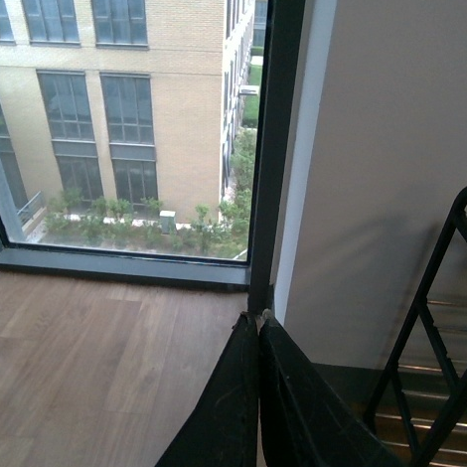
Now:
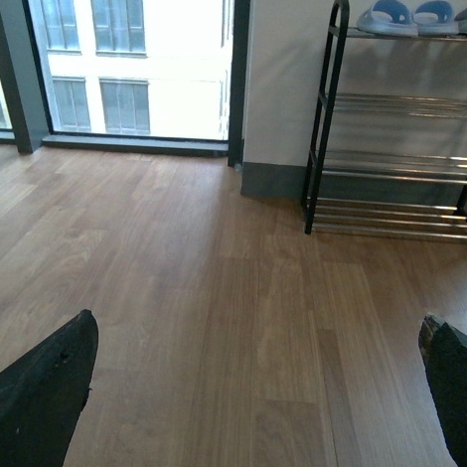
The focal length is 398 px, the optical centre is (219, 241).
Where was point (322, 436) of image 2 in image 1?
hidden
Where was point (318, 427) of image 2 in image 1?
hidden
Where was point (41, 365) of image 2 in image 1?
on the gripper
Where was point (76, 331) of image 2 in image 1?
on the gripper
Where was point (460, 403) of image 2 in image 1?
on the gripper
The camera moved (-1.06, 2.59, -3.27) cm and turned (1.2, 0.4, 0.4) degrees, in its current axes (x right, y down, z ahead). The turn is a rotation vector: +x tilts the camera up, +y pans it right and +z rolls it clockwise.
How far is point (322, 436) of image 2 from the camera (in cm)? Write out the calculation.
Match in image 1: hidden, so can't triangulate
Depth by eye ≈ 60.5 cm
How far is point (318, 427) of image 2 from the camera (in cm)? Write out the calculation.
Match in image 1: hidden, so can't triangulate
Depth by eye ≈ 61.7 cm
